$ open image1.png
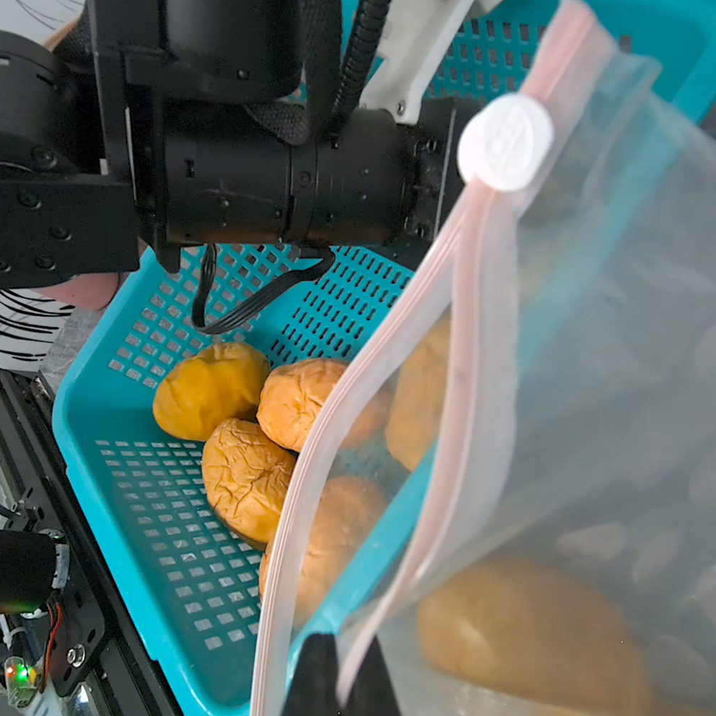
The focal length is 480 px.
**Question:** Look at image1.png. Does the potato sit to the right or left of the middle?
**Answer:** left

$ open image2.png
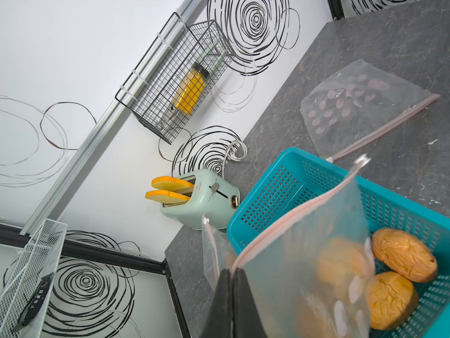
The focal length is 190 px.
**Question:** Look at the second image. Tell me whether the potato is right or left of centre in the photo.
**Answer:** right

